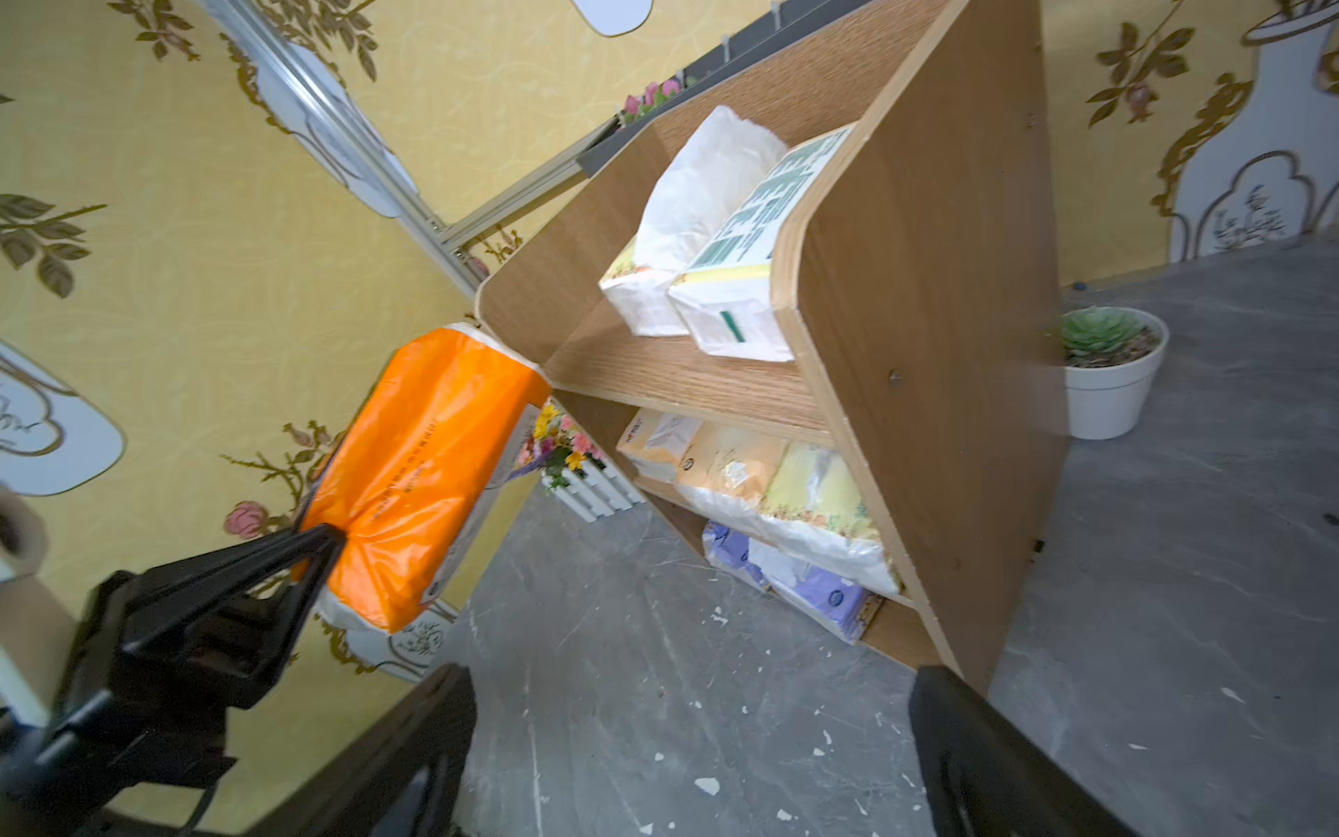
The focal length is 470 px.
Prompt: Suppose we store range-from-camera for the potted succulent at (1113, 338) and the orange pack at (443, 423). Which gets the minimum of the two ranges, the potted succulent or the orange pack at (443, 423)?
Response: the orange pack

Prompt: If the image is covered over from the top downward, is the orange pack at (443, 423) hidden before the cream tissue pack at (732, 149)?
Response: no

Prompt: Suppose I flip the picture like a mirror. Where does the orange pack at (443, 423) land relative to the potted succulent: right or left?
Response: right

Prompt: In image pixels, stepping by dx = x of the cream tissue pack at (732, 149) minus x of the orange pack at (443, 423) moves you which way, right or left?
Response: right

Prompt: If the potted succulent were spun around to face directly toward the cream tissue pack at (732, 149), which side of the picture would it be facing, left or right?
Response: left

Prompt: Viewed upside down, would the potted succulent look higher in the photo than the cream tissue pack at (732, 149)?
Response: yes

